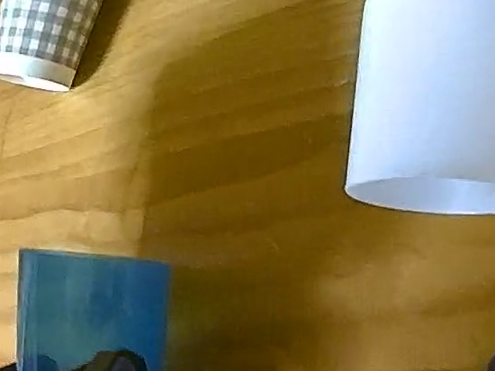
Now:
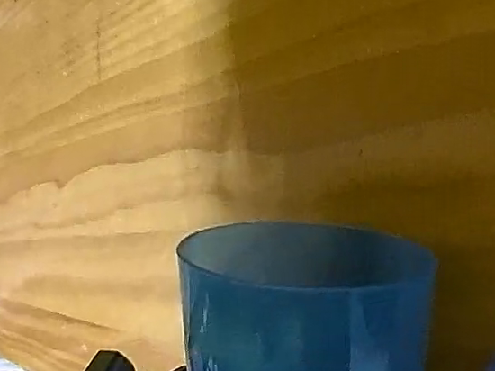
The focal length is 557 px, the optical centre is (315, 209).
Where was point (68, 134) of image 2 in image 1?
out of view
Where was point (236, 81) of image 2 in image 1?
[99, 165]
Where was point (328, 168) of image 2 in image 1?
[145, 220]
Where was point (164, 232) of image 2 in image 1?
hidden
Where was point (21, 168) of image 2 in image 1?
out of view
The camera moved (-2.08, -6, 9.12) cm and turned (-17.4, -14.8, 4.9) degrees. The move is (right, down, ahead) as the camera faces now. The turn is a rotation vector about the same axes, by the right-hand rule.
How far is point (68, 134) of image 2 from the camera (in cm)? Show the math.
Match in image 1: out of view, so can't triangulate
Estimated depth ≈ 28.4 cm
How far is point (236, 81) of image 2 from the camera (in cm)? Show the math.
Match in image 1: (99, 165)
Lens distortion: too large to triangulate
Estimated depth ≈ 19.9 cm
